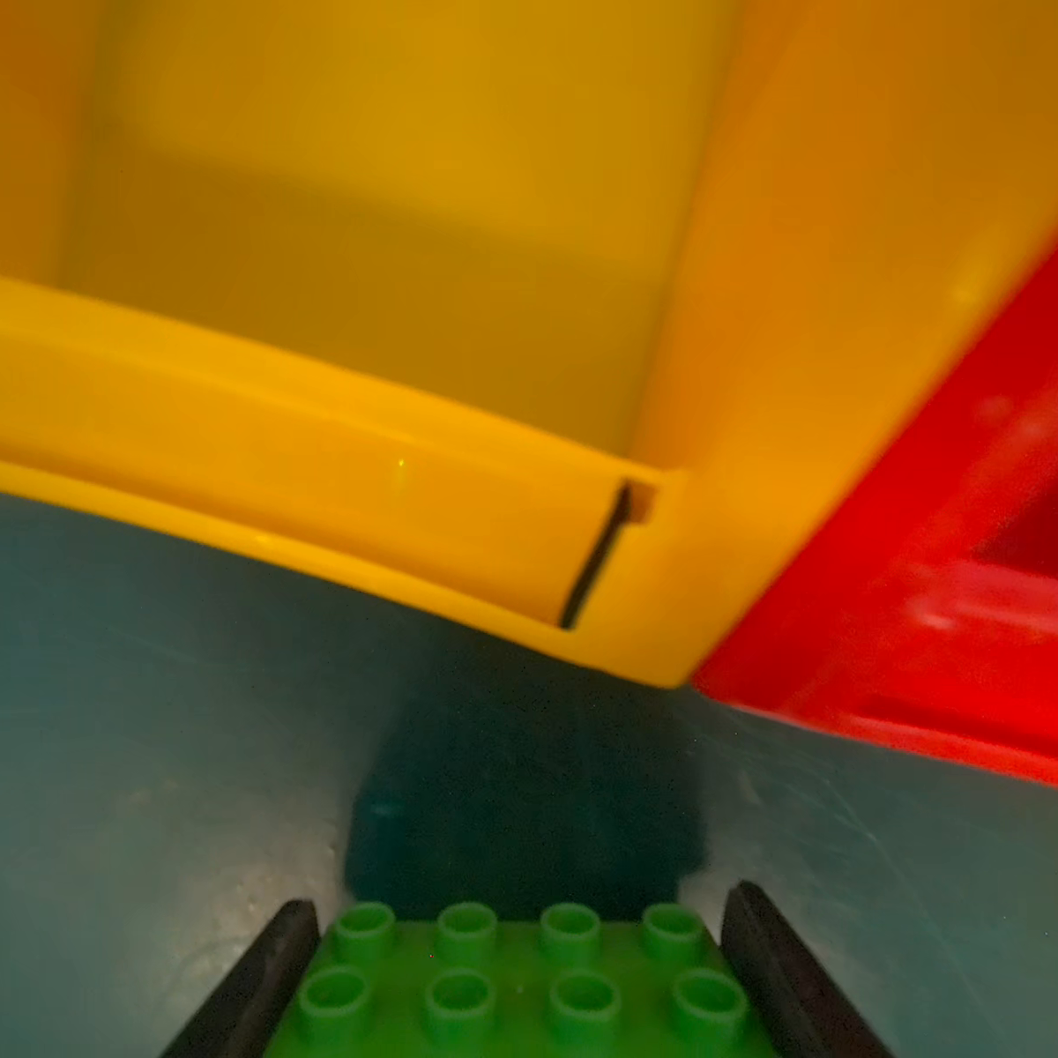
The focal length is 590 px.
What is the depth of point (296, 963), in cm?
8.0
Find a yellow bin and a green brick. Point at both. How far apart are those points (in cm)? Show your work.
Yellow bin: at (474, 306), depth ≈ 10.4 cm
Green brick: at (574, 986), depth ≈ 7.5 cm
Difference in the image plane ≈ 9.2 cm
Depth difference = 10.4 - 7.5 = 2.9 cm
Distance = √(difference in the image plane² + depth difference²) = √(9.2² + 2.9²) = 9.6 cm
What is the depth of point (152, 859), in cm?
10.9
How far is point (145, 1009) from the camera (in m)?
0.110
